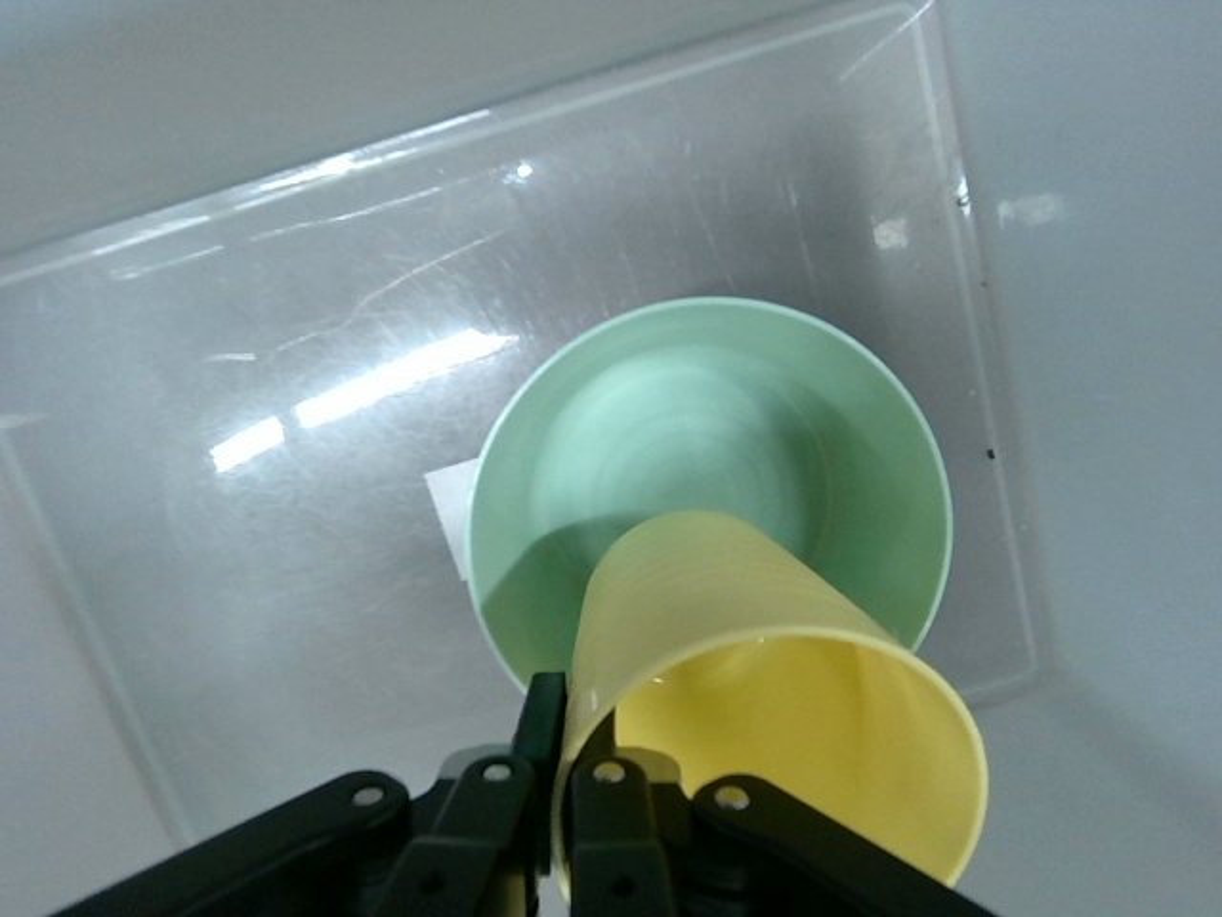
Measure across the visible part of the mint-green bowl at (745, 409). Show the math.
True size ≈ 12.2 cm
Opposite edges: (472, 503), (939, 460)
Size in the image = √((939 - 472)² + (503 - 460)²) = 469 px
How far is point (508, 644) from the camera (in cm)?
19.7
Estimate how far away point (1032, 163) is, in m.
0.19
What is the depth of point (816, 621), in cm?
12.8
